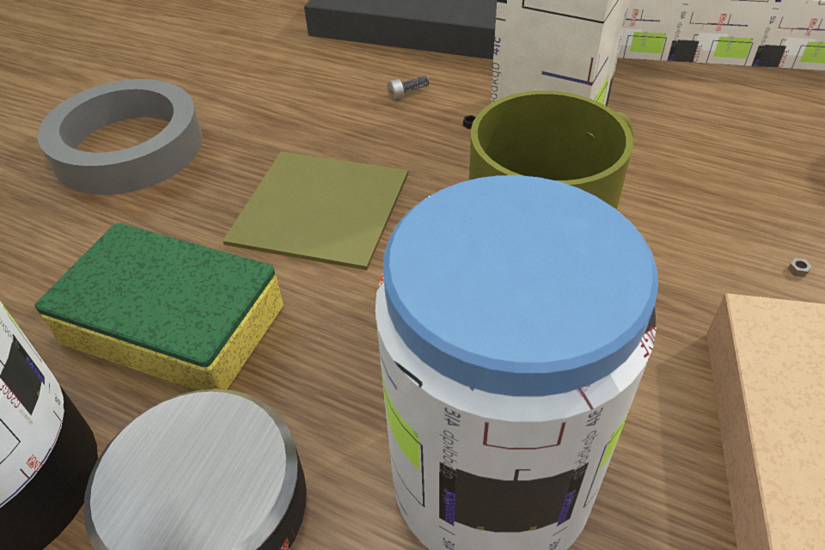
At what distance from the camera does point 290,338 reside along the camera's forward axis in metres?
0.364

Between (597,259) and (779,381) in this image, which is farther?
(779,381)

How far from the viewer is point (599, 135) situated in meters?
0.330

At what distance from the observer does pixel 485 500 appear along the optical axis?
225 mm

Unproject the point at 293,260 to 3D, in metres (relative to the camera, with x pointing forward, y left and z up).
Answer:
(0.403, 0.070, 0.008)

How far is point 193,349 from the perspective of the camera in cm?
32.0

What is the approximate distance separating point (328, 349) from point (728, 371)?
195mm

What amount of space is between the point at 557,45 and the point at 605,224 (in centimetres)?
23.2

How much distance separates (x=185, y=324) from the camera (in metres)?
0.330

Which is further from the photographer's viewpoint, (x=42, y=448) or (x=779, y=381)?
(x=779, y=381)

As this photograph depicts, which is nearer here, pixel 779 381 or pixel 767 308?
pixel 779 381

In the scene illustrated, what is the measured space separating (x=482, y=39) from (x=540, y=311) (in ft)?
1.339

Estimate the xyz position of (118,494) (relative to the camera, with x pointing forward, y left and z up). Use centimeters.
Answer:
(26.8, 11.6, -8.6)

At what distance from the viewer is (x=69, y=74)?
0.557 meters

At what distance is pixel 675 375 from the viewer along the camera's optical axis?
0.341m

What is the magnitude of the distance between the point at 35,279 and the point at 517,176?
30.9 centimetres

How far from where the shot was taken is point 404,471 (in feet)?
0.821
